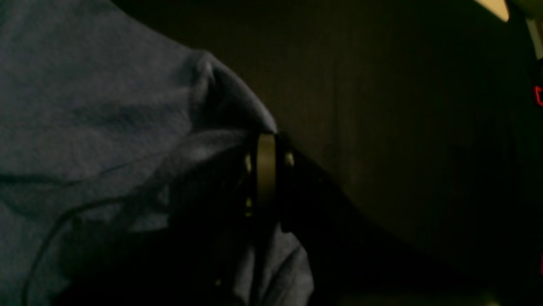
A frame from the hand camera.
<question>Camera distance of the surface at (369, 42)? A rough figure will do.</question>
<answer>24cm</answer>
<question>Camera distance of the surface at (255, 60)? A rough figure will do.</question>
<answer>18cm</answer>
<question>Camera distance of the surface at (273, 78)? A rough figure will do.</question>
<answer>19cm</answer>
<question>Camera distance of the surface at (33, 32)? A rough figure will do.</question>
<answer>13cm</answer>
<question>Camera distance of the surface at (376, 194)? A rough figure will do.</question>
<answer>21cm</answer>
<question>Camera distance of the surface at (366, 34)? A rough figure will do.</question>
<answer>24cm</answer>
